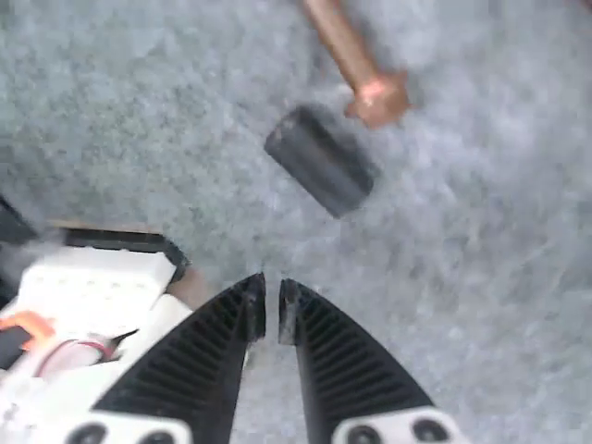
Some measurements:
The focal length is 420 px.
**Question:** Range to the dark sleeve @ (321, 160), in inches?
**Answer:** The dark sleeve @ (321, 160) sits about 5.3 inches away.

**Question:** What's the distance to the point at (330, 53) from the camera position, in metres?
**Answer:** Looks like 0.123 metres.

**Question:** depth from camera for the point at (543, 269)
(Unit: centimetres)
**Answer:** Roughly 15.7 centimetres.

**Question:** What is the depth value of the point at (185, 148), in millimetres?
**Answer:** Estimated at 152 millimetres.

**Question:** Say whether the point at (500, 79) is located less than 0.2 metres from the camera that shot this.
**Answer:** yes

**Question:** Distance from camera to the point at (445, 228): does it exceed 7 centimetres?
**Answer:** yes

